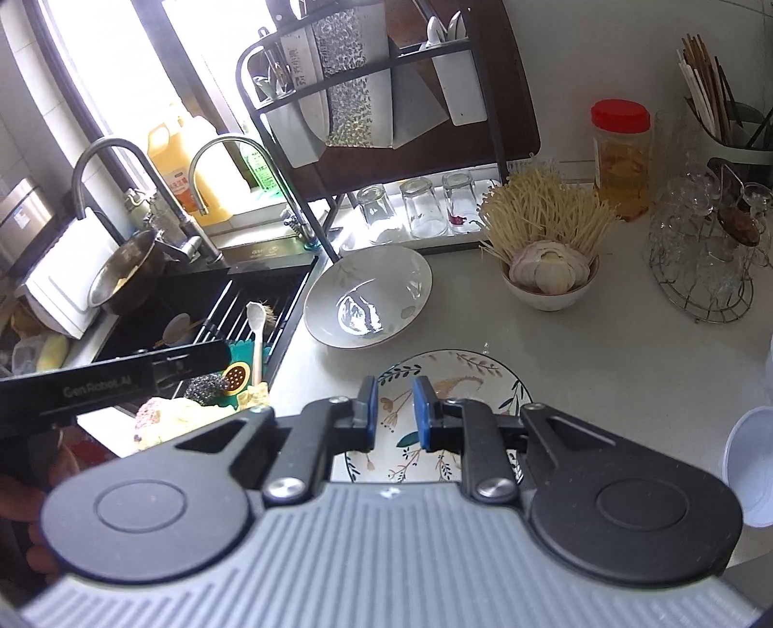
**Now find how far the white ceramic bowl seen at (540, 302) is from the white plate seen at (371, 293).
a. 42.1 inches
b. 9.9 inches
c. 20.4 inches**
b

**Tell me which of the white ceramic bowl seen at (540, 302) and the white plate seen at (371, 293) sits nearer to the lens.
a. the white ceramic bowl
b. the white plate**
a

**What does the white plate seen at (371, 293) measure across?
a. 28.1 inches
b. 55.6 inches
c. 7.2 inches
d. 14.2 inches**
c

